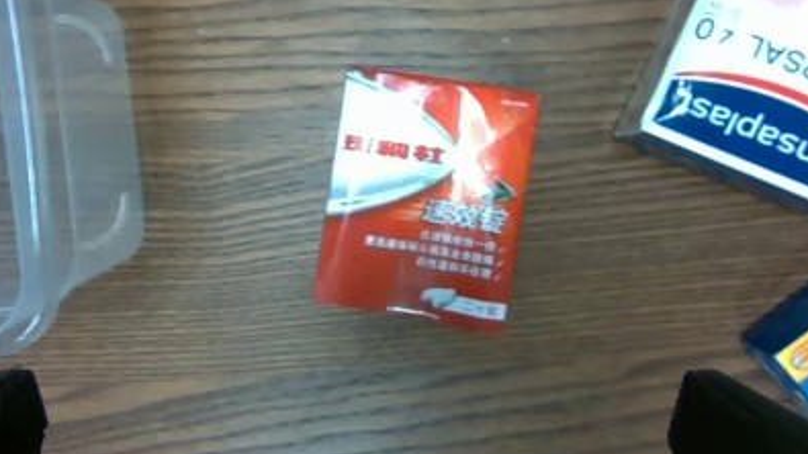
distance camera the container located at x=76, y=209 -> 21.5 cm
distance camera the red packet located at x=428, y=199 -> 23.7 cm
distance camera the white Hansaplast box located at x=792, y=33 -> 21.8 cm
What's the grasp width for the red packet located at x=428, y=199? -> 6.9 cm
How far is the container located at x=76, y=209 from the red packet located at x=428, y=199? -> 11.9 cm
